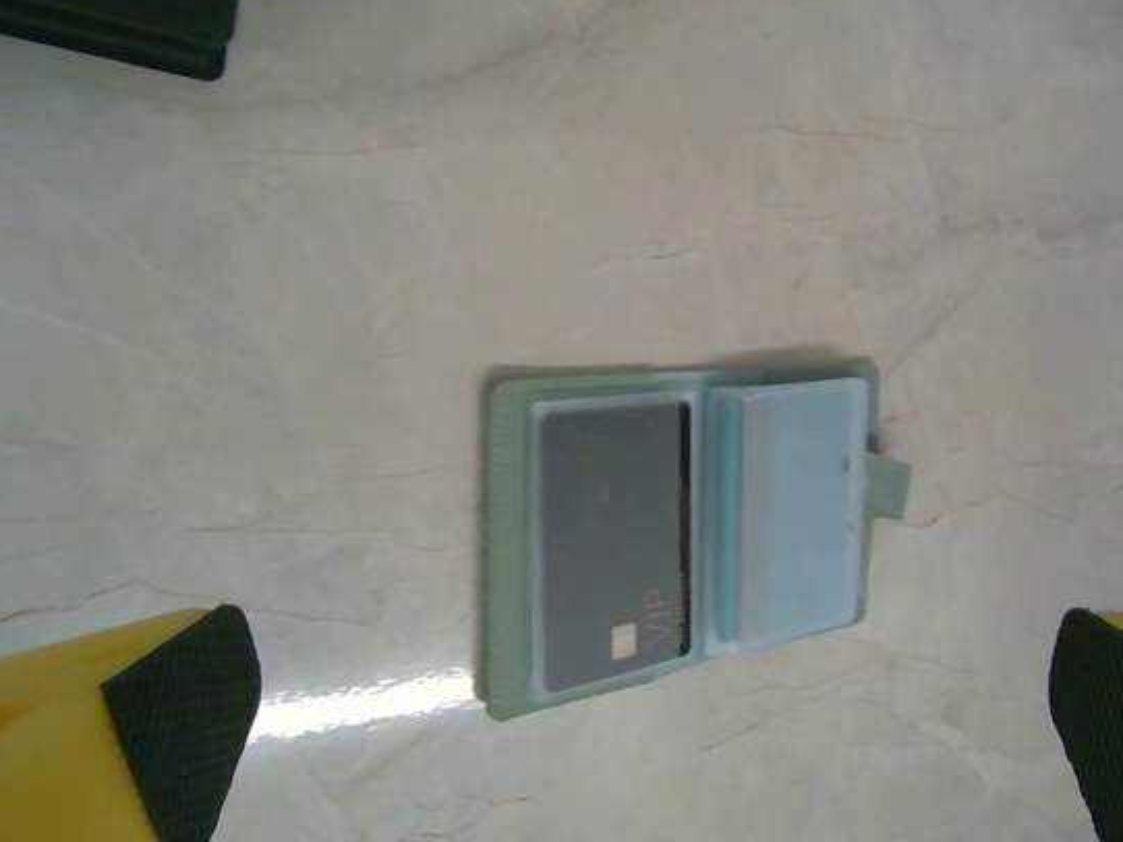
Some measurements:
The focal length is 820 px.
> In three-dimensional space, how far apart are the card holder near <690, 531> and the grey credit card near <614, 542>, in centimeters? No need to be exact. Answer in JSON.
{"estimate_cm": 3}
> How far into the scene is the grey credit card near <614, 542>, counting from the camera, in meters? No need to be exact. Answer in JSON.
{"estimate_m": 0.26}
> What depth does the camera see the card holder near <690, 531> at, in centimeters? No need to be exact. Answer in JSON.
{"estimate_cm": 27}
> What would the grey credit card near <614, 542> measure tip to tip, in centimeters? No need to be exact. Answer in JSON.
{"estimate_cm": 9}
